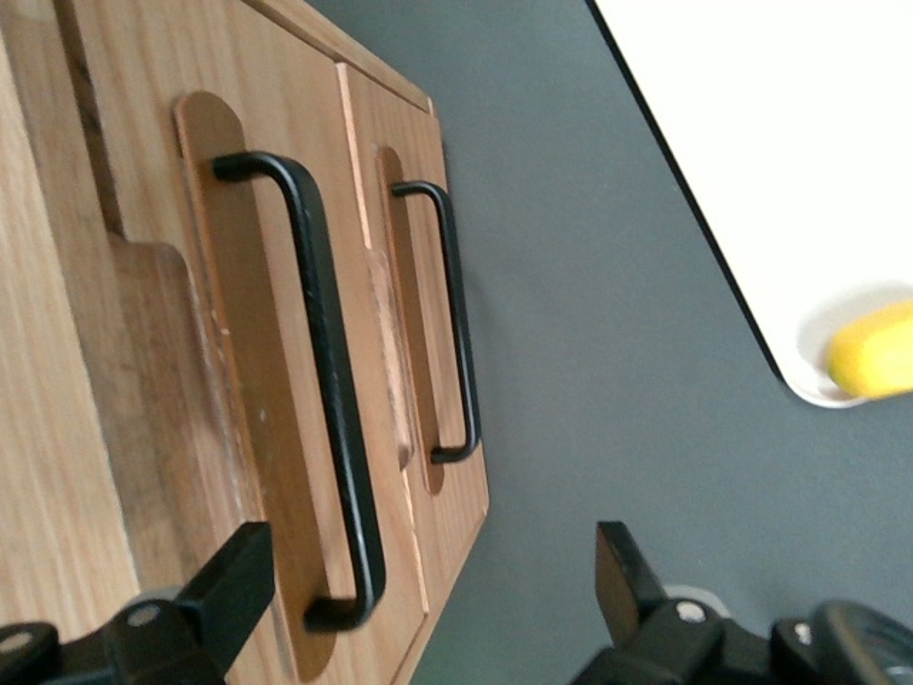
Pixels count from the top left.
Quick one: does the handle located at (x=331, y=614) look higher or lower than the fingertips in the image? lower
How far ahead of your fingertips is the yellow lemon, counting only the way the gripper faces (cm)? 19.3 cm
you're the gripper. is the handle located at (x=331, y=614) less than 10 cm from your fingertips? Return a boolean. true
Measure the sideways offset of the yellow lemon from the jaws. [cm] 26.5 cm right
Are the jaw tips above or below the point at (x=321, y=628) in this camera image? above
